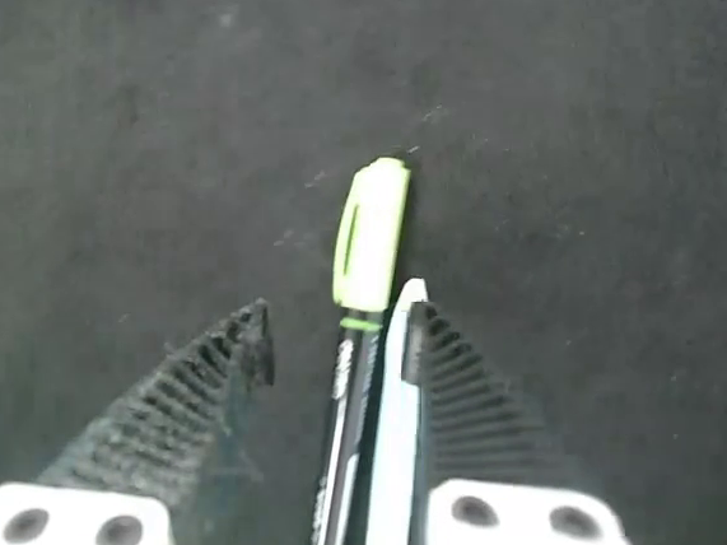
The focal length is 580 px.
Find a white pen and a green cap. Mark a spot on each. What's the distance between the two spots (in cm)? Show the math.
White pen: at (395, 418), depth ≈ 16.5 cm
Green cap: at (369, 232), depth ≈ 16.3 cm
Offset in the image plane ≈ 5.4 cm
Depth offset = 16.5 - 16.3 = 0.2 cm
Straight-line distance = √(offset in the image plane² + depth offset²) = √(5.4² + 0.2²) = 5.4 cm
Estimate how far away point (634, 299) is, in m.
0.17
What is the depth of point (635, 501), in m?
0.17
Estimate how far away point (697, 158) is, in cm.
16.4
